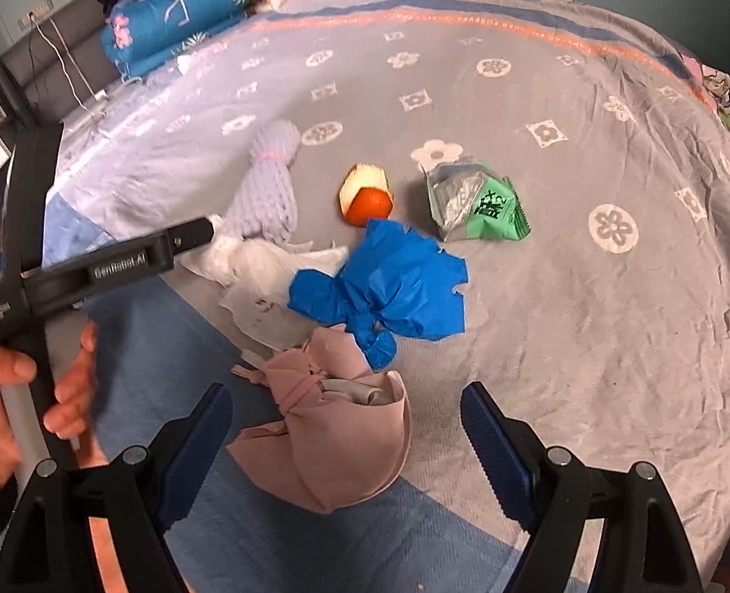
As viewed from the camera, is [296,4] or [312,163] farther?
[296,4]

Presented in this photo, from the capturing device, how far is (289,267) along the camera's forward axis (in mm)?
204

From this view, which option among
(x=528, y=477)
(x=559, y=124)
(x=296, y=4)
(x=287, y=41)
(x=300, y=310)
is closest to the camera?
(x=528, y=477)

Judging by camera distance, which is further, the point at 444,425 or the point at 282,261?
the point at 282,261

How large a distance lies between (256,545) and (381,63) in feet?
1.724

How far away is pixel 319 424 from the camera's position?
5.32 inches

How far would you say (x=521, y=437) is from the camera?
3.27 inches

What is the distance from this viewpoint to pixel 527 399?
6.21 inches

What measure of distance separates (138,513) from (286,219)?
0.682ft

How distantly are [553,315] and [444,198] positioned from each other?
96 mm

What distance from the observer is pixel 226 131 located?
38.3 cm

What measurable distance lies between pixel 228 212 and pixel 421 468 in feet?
0.704

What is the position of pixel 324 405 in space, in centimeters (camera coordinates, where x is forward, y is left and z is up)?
(14.1, 1.7, -4.7)

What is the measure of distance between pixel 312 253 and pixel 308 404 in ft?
0.369

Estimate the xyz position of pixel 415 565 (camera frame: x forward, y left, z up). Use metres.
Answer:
(0.120, -0.025, -0.125)

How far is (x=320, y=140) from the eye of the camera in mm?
322

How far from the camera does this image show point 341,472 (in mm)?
120

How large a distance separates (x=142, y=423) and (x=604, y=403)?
11.09 inches

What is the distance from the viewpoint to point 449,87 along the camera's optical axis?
1.070 feet

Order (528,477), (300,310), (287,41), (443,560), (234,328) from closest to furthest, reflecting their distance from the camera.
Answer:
(528,477) → (443,560) → (300,310) → (234,328) → (287,41)

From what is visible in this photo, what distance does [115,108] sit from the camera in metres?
0.760

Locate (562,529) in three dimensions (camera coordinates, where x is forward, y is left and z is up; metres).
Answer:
(0.049, -0.041, -0.048)

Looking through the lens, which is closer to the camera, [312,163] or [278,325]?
[278,325]
